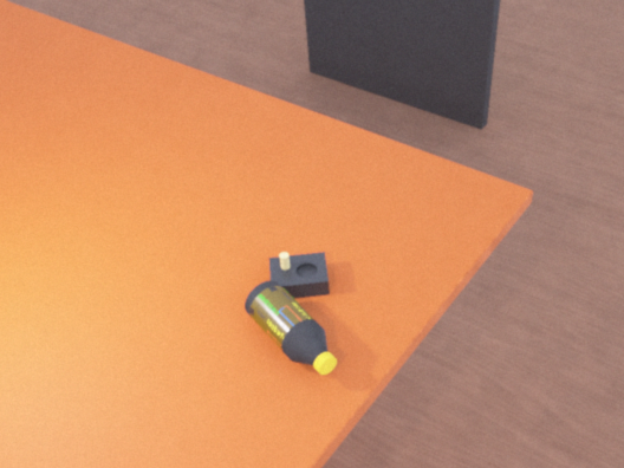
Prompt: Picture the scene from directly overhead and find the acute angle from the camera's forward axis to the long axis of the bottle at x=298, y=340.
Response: Roughly 31°

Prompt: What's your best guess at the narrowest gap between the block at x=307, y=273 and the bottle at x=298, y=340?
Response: Roughly 7 mm

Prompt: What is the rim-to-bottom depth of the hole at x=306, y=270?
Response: Roughly 8 mm

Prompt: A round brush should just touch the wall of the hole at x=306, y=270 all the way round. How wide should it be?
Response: Roughly 33 mm

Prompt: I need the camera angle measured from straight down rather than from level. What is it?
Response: Roughly 49°

